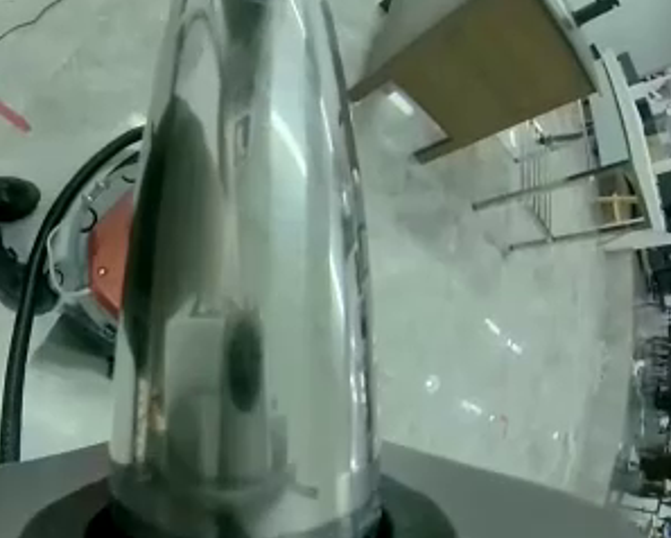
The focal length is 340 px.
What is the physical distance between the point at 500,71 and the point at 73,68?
4.229ft

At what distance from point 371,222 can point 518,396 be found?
144.5 centimetres

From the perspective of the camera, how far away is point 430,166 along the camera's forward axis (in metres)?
1.546

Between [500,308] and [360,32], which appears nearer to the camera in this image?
[360,32]

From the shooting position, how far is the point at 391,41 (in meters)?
1.128

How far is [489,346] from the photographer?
1713mm

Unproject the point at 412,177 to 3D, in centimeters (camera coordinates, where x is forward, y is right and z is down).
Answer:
(145.2, 33.4, -38.3)

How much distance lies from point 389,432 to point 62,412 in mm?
1090

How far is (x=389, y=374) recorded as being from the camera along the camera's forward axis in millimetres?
1265

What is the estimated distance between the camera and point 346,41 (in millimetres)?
1316

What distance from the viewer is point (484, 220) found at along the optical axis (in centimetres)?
179.2

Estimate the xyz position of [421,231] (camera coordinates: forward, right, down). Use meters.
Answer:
(1.446, 0.359, -0.152)

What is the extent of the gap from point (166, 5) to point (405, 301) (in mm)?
1364

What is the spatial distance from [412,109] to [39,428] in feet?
5.930

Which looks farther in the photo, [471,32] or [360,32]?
[360,32]

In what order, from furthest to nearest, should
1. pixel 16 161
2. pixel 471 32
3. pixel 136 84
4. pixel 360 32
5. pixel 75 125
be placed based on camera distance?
pixel 360 32 → pixel 471 32 → pixel 136 84 → pixel 75 125 → pixel 16 161

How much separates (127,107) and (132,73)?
0.119 meters

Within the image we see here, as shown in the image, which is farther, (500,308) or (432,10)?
(500,308)

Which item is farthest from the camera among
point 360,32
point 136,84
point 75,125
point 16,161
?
point 360,32

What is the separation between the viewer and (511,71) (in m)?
0.982

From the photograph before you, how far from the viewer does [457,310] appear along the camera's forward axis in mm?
1559

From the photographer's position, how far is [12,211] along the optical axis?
543 millimetres

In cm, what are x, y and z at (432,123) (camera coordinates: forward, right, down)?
(160.6, 49.1, -69.2)
